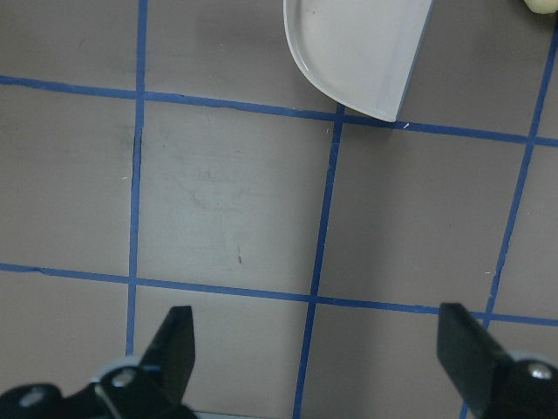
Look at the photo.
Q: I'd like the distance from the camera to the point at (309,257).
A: 52.9 centimetres
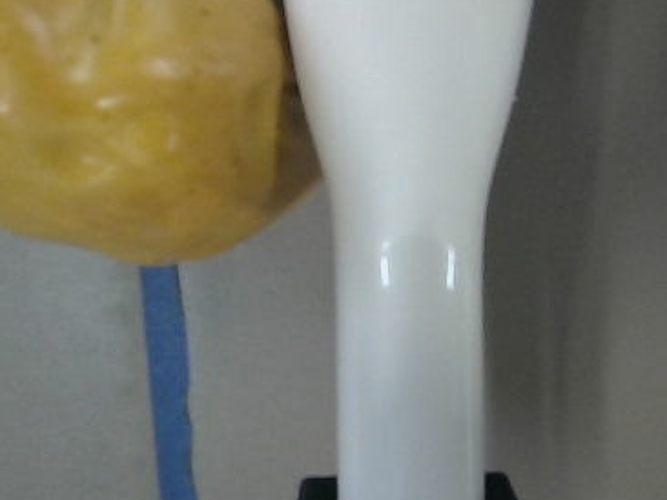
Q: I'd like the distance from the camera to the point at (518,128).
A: 18.4 centimetres
